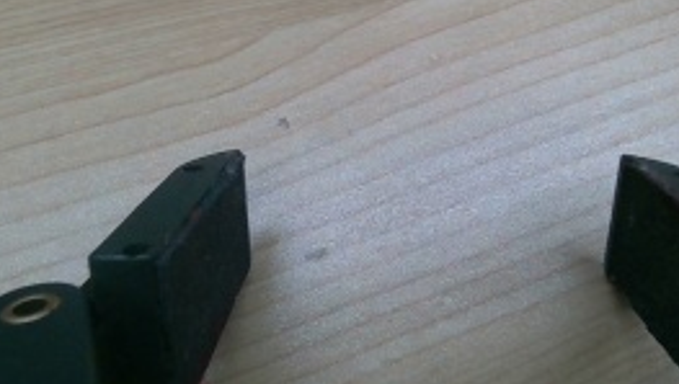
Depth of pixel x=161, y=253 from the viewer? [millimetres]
78mm
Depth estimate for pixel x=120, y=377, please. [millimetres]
83mm
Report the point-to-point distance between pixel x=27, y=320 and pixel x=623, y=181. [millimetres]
120mm
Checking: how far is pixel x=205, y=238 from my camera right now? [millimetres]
91mm
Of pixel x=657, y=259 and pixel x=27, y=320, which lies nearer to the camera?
Pixel x=27, y=320
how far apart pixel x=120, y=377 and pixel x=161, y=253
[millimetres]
20mm
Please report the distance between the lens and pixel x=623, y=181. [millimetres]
128mm
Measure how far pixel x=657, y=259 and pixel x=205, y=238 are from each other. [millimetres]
87mm
